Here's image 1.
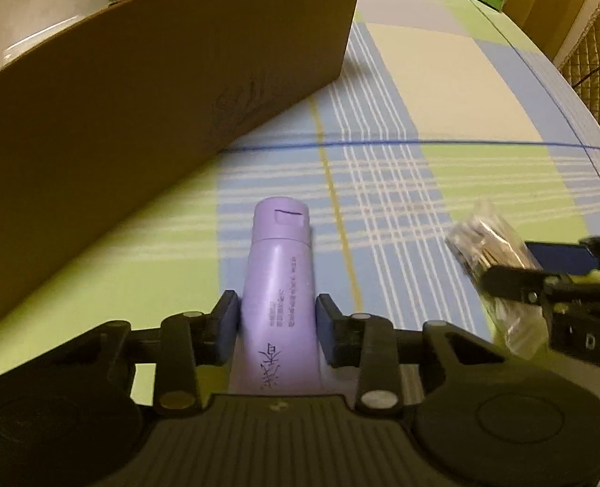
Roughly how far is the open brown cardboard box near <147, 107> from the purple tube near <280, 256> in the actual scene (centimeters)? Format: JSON {"estimate_cm": 8.9}
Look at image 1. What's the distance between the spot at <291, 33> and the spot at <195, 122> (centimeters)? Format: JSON {"estimate_cm": 7.5}
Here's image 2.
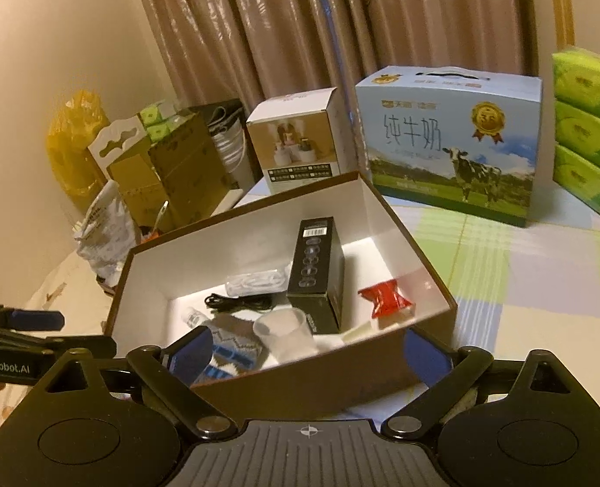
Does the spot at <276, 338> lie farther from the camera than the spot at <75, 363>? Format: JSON {"estimate": true}
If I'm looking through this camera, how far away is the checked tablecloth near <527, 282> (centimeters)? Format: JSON {"estimate_cm": 33.3}
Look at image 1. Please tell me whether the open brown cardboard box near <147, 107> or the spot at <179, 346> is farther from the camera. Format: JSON {"estimate": "open brown cardboard box near <147, 107>"}
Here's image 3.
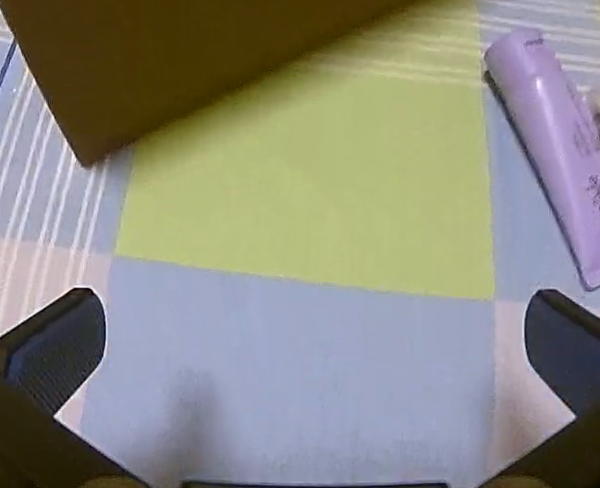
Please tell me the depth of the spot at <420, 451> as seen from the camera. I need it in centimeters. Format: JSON {"estimate_cm": 23.2}
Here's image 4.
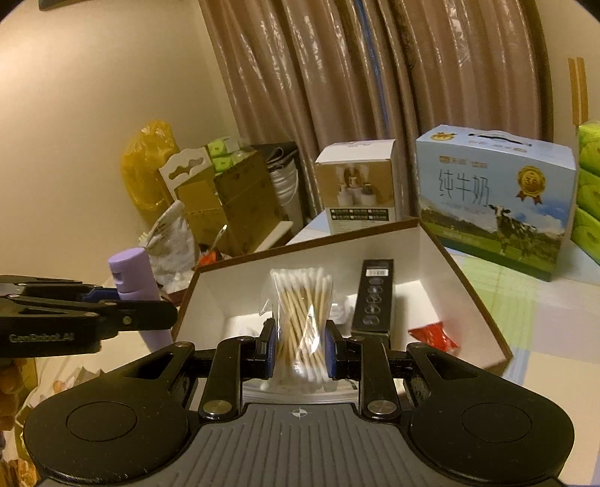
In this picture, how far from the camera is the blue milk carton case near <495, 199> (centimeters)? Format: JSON {"estimate_cm": 34.2}
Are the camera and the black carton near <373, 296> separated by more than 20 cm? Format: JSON {"estimate": true}
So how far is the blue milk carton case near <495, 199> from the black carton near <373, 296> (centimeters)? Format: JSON {"estimate_cm": 25.1}
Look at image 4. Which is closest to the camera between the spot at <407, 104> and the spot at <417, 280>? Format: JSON {"estimate": "spot at <417, 280>"}
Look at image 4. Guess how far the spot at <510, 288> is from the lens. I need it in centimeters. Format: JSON {"estimate_cm": 34.7}
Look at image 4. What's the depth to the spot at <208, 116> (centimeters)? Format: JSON {"estimate_cm": 161.0}
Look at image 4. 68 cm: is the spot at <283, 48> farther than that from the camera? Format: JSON {"estimate": true}
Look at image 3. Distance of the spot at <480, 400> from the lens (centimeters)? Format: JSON {"estimate_cm": 23.9}
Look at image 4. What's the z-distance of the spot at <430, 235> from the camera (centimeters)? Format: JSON {"estimate_cm": 33.3}
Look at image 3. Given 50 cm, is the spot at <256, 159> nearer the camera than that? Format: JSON {"estimate": true}
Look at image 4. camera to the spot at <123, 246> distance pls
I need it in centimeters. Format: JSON {"estimate_cm": 137.2}
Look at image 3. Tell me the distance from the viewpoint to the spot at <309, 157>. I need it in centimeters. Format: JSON {"estimate_cm": 27.2}
